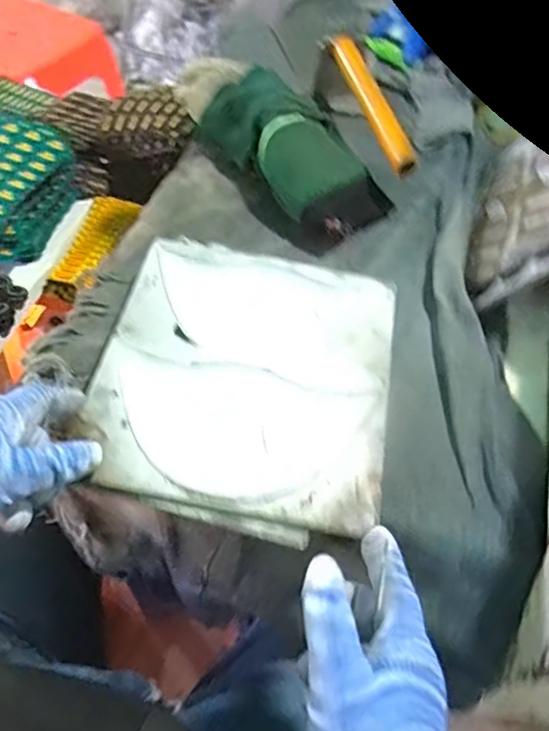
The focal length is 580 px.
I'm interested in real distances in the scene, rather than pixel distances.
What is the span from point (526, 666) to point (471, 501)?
0.11 metres

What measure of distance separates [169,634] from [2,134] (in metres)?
0.84

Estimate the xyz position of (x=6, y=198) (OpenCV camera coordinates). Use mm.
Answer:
(-347, -217, 755)

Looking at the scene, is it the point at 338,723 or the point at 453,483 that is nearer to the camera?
the point at 338,723

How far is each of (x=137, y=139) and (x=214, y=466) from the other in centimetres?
62.1

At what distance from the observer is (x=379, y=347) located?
1.472 ft

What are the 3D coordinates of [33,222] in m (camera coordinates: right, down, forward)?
(-0.332, -0.198, 0.803)

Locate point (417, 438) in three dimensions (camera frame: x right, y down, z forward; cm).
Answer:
(10.9, 5.5, 44.2)

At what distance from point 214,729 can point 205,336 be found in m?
0.29

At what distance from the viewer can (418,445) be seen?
439mm

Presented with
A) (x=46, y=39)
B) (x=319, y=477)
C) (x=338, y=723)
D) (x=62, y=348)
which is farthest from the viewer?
(x=46, y=39)

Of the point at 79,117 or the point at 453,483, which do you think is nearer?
the point at 453,483

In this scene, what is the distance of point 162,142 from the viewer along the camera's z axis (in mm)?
820

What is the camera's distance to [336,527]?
1.192ft

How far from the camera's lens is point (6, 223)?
0.76m

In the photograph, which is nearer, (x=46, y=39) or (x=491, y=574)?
(x=491, y=574)

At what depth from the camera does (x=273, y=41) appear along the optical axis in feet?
2.45

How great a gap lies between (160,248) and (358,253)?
0.621ft

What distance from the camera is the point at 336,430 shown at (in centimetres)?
40.6

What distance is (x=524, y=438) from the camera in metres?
0.45

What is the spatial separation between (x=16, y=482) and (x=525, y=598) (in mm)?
340

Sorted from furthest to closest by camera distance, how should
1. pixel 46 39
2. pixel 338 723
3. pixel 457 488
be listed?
1. pixel 46 39
2. pixel 457 488
3. pixel 338 723

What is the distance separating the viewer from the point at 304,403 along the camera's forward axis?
0.42m
